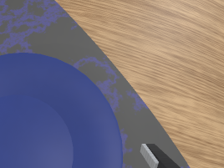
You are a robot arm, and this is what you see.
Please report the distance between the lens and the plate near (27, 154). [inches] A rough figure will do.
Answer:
8
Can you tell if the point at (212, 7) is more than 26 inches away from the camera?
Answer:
no
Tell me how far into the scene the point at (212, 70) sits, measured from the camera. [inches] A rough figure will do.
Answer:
12
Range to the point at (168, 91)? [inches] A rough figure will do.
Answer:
11
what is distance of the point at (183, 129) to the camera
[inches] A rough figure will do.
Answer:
10
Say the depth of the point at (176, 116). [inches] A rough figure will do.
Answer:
10
